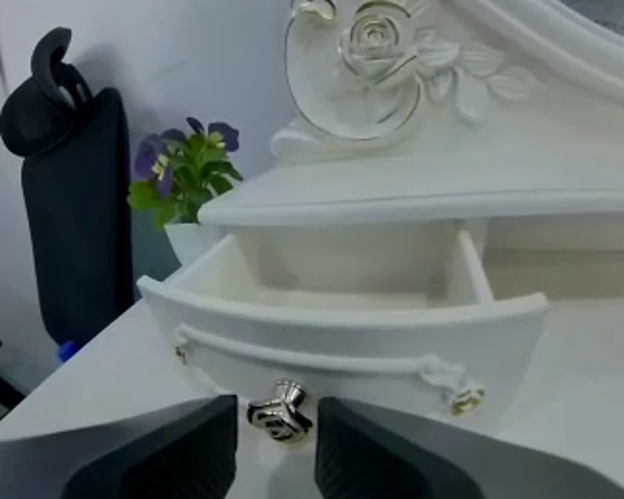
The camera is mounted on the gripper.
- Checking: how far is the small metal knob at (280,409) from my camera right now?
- about 10.0 centimetres
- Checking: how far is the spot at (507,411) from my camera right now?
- about 11.9 centimetres
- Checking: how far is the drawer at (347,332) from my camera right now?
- about 9.8 centimetres
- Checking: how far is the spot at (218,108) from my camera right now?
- about 36.1 centimetres
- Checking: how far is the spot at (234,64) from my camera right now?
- about 32.9 centimetres
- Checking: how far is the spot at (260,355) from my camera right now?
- about 10.5 centimetres
